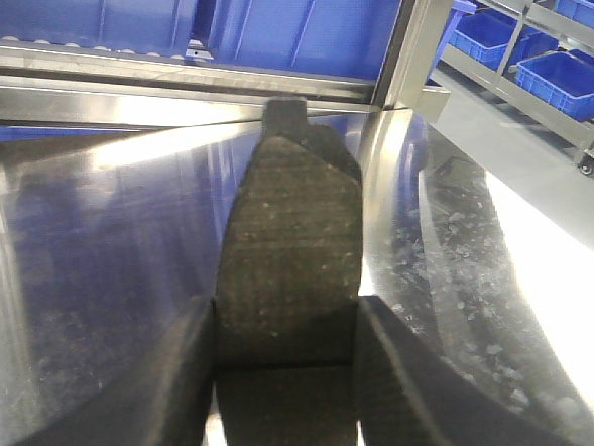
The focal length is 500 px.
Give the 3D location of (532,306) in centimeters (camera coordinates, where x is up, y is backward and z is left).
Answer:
(-8.1, -49.5, -22.9)

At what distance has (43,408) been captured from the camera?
1.081 ft

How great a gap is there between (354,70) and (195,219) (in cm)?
45.8

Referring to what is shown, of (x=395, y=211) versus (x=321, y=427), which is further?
(x=395, y=211)

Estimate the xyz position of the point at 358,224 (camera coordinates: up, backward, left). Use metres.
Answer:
(0.000, -0.108, -0.013)

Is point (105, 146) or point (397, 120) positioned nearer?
point (105, 146)

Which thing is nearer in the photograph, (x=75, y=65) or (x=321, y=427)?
(x=321, y=427)

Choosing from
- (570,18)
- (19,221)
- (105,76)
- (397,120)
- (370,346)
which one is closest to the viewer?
(370,346)

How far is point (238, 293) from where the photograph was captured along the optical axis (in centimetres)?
10.8

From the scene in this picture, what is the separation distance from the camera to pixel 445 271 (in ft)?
1.680

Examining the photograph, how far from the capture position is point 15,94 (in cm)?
52.8

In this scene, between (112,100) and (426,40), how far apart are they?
0.458 m

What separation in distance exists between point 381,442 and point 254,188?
0.053m

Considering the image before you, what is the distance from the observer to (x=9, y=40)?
553 mm

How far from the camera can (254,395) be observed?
0.374 feet

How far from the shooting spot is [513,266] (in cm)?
53.7

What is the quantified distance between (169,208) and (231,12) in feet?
1.059

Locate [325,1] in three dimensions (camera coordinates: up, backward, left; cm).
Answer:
(32.5, -72.1, -4.1)

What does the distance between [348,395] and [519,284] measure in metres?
0.457

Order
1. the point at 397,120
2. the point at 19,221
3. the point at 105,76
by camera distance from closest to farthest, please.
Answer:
1. the point at 19,221
2. the point at 105,76
3. the point at 397,120

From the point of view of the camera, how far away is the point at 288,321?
110 millimetres

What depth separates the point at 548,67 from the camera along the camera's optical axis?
2.576m

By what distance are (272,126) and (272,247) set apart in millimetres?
26
